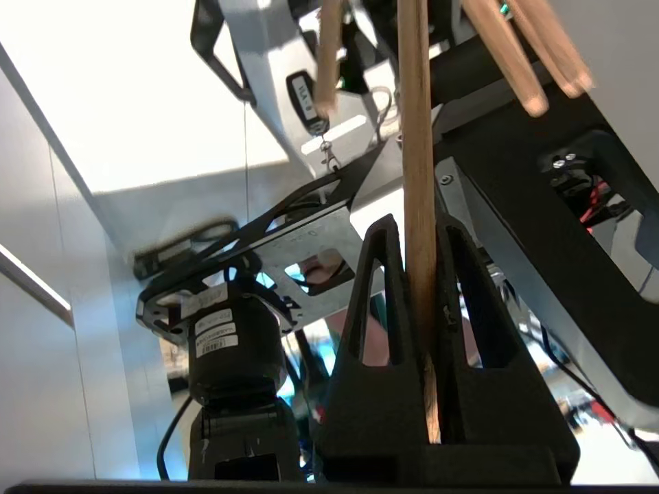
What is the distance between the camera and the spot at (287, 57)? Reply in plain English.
The depth of the spot at (287, 57) is 24.3 inches.
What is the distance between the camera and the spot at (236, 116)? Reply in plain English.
The depth of the spot at (236, 116) is 39.9 inches.
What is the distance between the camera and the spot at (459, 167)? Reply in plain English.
The depth of the spot at (459, 167) is 13.4 inches.
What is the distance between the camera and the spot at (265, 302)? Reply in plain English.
The depth of the spot at (265, 302) is 17.1 inches.
